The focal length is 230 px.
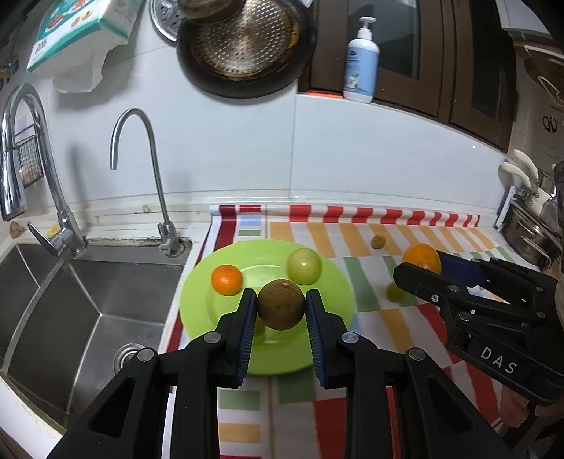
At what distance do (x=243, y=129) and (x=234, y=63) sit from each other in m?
0.125

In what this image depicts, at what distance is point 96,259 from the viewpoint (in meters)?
0.347

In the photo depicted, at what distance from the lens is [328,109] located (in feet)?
1.163

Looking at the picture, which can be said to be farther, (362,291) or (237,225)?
(237,225)

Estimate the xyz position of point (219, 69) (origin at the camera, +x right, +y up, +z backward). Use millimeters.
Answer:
(-94, 245, -271)

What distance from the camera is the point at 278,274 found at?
32.2 cm

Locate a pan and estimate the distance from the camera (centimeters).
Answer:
[247, 51], 25.6 centimeters

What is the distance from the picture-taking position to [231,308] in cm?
26.7

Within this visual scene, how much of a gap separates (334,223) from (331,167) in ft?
0.375

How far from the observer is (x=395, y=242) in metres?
0.411

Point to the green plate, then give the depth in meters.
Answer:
(206,319), 0.239 meters

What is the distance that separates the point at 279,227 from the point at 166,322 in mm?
269

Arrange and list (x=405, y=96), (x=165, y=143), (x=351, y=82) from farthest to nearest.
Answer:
(x=405, y=96) → (x=165, y=143) → (x=351, y=82)

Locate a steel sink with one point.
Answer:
(63, 301)

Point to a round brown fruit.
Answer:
(280, 314)

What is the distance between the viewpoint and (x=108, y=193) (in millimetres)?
400

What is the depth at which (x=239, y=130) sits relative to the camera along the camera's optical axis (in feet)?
1.206

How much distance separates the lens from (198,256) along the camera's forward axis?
0.355m

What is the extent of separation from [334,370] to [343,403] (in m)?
0.174

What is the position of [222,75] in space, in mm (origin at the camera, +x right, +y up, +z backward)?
(-90, 237, -279)

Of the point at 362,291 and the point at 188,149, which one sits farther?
the point at 188,149

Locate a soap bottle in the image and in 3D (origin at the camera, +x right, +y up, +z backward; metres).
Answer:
(361,62), at (0.144, 0.304, -0.309)
